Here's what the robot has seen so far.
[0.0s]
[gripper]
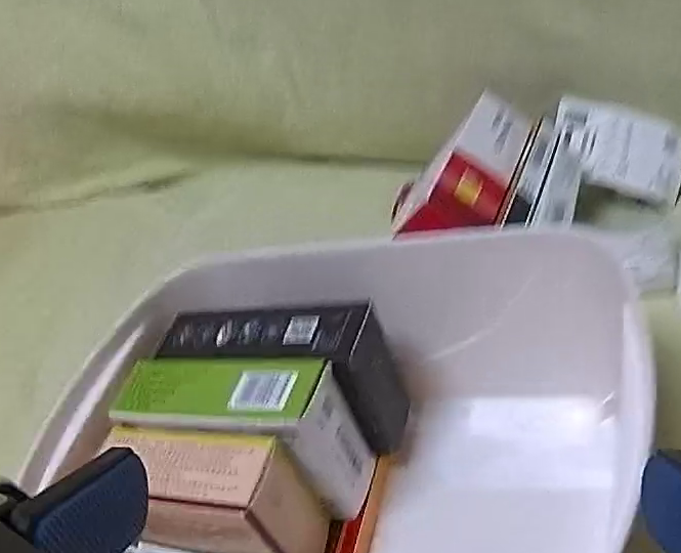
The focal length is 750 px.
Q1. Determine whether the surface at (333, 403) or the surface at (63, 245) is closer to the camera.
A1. the surface at (333, 403)

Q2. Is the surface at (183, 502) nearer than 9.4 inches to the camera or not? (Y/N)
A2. N

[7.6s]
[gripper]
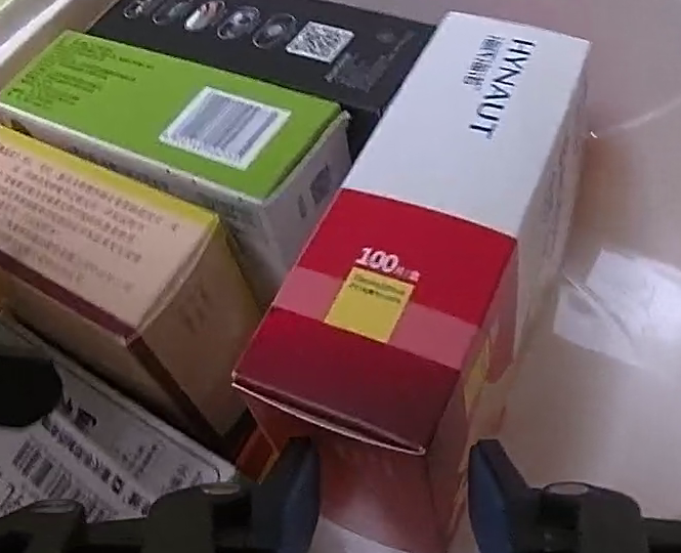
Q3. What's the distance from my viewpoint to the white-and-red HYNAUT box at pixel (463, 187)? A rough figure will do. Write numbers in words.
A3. seven inches

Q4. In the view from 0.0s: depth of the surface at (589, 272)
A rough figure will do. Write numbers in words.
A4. fourteen inches

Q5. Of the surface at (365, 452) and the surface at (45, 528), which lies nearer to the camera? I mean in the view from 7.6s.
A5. the surface at (45, 528)

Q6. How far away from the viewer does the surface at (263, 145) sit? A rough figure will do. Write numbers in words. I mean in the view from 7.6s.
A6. eight inches

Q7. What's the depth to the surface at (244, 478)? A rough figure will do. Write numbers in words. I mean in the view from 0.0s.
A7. thirteen inches

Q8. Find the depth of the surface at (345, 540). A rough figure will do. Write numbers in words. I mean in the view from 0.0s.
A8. fifteen inches

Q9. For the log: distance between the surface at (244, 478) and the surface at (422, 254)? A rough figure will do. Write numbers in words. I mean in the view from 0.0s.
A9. six inches

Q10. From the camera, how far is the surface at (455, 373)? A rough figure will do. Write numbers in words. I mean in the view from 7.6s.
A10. six inches

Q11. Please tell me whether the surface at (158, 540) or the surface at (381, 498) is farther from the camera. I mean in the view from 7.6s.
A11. the surface at (381, 498)

